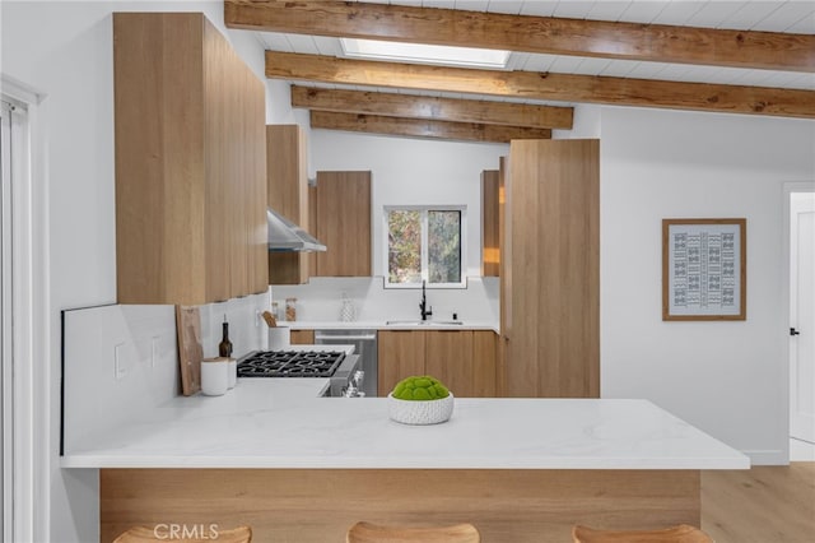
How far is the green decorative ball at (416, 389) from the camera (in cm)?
219.5
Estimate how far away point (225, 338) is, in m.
3.15
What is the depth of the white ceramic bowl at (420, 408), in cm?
215.6
